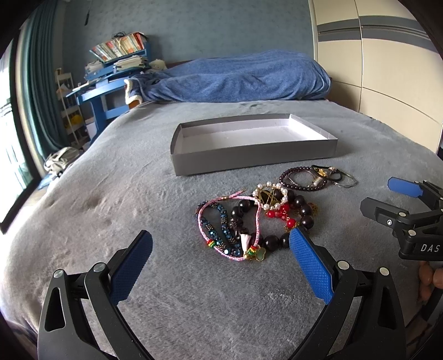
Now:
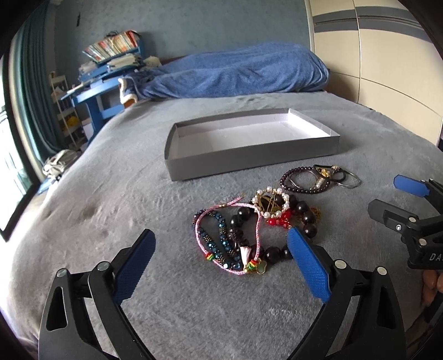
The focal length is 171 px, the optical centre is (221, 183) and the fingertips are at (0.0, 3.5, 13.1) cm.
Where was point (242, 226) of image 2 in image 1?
[243, 217]
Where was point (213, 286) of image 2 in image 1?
[214, 270]
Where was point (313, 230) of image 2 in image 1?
[310, 222]
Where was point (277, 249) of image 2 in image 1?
[275, 238]
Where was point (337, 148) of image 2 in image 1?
[334, 151]
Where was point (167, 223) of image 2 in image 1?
[170, 213]
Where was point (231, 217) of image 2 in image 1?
[232, 209]
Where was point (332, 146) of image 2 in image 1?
[330, 149]
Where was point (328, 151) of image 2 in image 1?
[326, 154]
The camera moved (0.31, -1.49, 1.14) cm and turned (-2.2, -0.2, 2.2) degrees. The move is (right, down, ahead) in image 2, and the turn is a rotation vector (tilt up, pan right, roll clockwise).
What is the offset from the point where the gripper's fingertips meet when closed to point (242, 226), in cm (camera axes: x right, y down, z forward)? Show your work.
Match in image 1: (243, 217)
Lens distortion: small
With the camera's turn undone = (243, 217) rotated by (2.2, 0.2, -2.2) degrees = (245, 209)
Disparity in y = 209 - 226 = -17 px
Pixels from centre = 209 - 183 = 26 px
Depth = (focal length * move down - pixels from centre * move ahead) / disparity = (171 * (-1.49) - 26 * 1.14) / (-17) = (-254.79 - 29.64) / (-17) = -284.43 / (-17) = 16.7 cm
Right of the camera ~ 2.2 cm
Down from the camera ~ 4.4 cm
Offset = (right, down, depth) - fingertips = (2.2, 4.4, 16.7) - (0.0, 3.5, 13.1) = (2.2, 0.9, 3.6) cm
Is that point where the fingertips would close? no
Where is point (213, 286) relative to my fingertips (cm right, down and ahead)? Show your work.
Match in image 1: (214, 270)
Lens distortion: too large to triangulate
Depth by eye ~ 11.8 cm
Right of the camera ~ -0.6 cm
Down from the camera ~ 8.2 cm
Offset = (right, down, depth) - fingertips = (-0.6, 8.2, 11.8) - (0.0, 3.5, 13.1) = (-0.6, 4.7, -1.3) cm
Is that point where the fingertips would close? no
